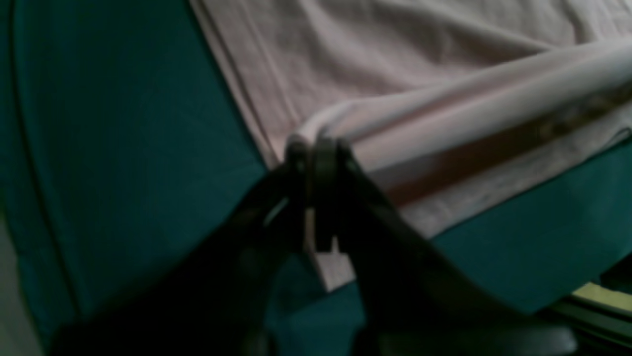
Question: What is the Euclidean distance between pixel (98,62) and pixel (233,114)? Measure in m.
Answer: ~0.095 m

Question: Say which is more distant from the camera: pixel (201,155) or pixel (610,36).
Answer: The farther one is pixel (610,36).

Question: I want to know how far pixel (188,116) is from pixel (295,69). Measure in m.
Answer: Around 0.080 m, point to point.

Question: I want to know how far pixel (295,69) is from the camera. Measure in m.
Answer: I'd say 0.191 m.

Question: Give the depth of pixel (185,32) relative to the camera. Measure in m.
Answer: Roughly 0.185 m from the viewpoint.

